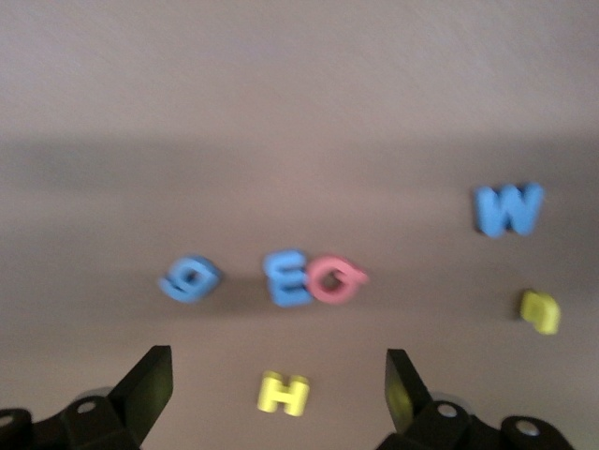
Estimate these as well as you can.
<question>To push the pink letter @ [350, 277] away from the small blue letter @ [512, 208], which side of the pink letter @ [350, 277] does my hand go on, left or right, from the camera's view?</question>
<answer>Right</answer>
<question>Which object has less sideways clearance from the picture's left border, the pink letter @ [350, 277] or the small blue letter @ [512, 208]?</question>
<answer>The pink letter</answer>
<question>Compared with the pink letter @ [350, 277], does the small blue letter @ [512, 208] have more room between it and the photo's top edge?</question>
<answer>No</answer>
